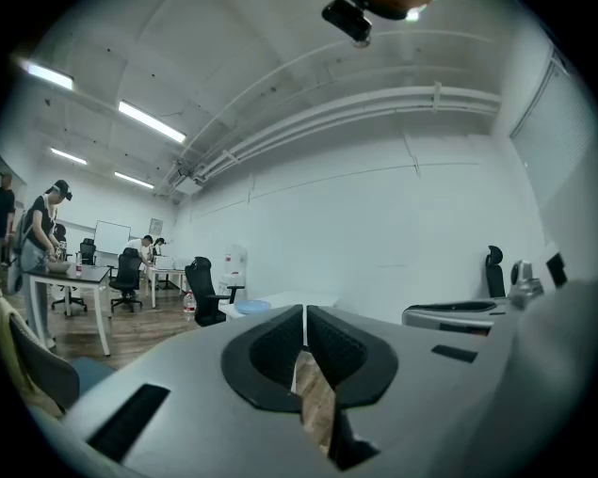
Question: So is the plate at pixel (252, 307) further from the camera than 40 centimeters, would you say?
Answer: yep

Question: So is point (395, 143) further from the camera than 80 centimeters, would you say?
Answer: yep

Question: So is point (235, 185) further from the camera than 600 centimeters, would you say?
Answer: nope

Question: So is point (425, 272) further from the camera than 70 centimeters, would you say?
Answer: yep

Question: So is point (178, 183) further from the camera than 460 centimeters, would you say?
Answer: nope

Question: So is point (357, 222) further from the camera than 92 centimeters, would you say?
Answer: yep

